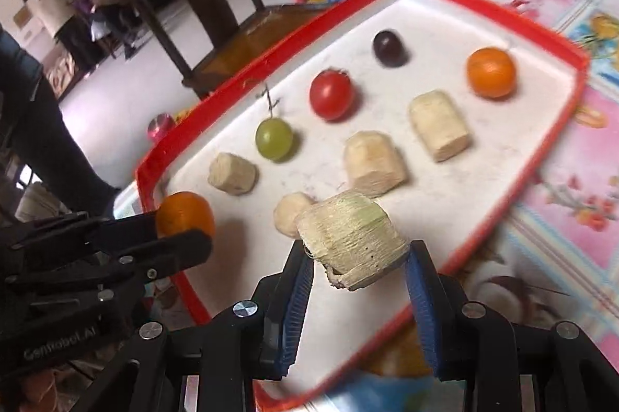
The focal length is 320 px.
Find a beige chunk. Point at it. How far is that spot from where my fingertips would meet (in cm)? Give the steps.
Where the fingertips would meet: pixel (357, 253), depth: about 12.9 cm
Beige chunk: pixel (374, 164), depth: about 16.3 cm
Ahead = object depth - fingertip depth = 16.3 - 12.9 = 3.4 cm
Right of the fingertips: about 0.8 cm
Down from the fingertips: about -3.7 cm
Total distance = sqrt(ahead^2 + right^2 + down^2) = sqrt(3.4^2 + 0.8^2 + (-3.7)^2) = 5.1 cm
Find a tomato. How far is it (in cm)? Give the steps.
Position in the image: (333, 91)
Opposite edges: (320, 72), (342, 117)
Span in the image = sqrt((342 - 320)^2 + (117 - 72)^2) = 50 px
True span: about 3.4 cm
Depth = focal length * true span / span in the image = 320 * 3.4 / 50 = 21.8 cm
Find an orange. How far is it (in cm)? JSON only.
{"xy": [490, 67], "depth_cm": 18.3}
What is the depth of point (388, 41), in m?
0.22
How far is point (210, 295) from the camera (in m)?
0.17
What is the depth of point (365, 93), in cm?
22.6
